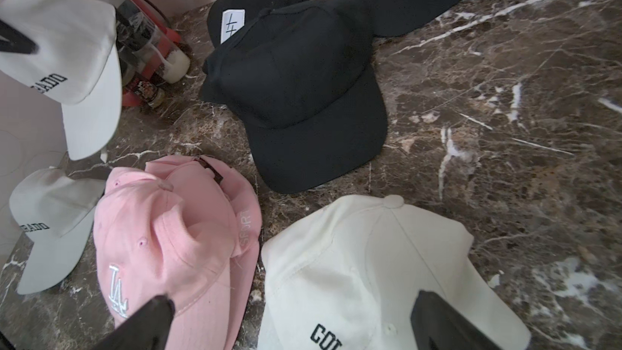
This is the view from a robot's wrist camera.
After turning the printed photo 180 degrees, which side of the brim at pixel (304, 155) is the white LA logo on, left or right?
Right.

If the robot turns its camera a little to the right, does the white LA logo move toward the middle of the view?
No.

